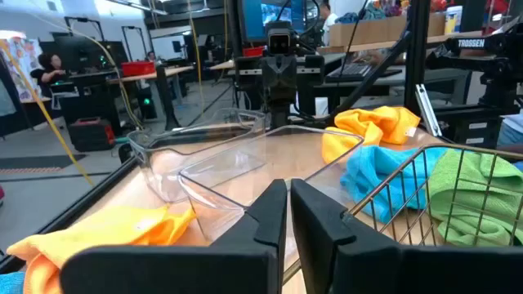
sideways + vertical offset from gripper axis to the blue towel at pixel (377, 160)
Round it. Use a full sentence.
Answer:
Aligning the claw with the blue towel at pixel (377, 160) in the gripper's frame takes 7 inches right and 4 inches down.
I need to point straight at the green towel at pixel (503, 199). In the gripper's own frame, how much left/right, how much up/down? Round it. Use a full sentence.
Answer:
Aligning the claw with the green towel at pixel (503, 199) in the gripper's frame takes 11 inches right and 4 inches down.
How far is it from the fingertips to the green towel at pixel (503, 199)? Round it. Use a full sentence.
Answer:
The Euclidean distance from the gripper fingertips to the green towel at pixel (503, 199) is 14 inches.
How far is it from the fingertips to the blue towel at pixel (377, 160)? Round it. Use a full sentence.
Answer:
The Euclidean distance from the gripper fingertips to the blue towel at pixel (377, 160) is 15 inches.
